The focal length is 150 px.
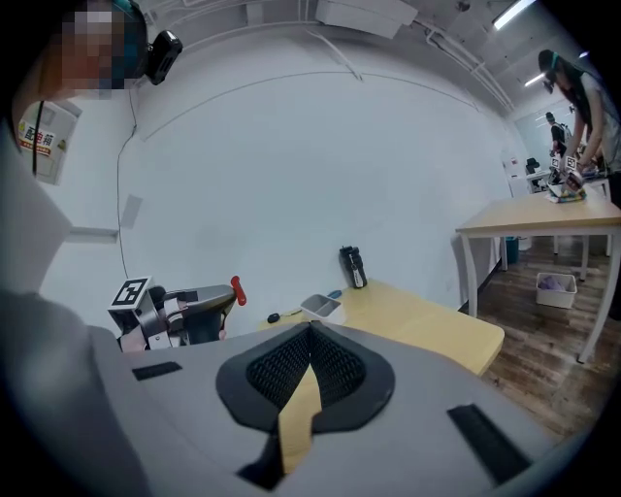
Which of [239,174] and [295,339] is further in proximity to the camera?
[239,174]

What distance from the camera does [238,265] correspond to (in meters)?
0.633

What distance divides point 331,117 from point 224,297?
3.289ft

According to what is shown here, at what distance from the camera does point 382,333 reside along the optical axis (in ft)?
1.063

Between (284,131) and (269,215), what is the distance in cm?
47.9

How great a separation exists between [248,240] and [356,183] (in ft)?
1.967

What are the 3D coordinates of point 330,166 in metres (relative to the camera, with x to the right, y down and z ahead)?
(0.096, -0.418, 0.686)

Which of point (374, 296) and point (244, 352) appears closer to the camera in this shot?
point (244, 352)

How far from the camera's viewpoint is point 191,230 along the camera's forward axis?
1.976 feet

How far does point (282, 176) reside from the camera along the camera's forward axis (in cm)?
65.7

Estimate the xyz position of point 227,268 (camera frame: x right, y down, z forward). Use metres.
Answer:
(-0.390, 0.092, 0.626)

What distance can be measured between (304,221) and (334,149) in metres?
0.435

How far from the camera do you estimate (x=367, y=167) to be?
711 mm

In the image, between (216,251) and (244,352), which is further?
(216,251)

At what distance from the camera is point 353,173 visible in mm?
701

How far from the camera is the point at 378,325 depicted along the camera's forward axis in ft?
1.177

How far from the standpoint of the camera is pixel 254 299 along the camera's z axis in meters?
0.639

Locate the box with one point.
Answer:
(322, 307)
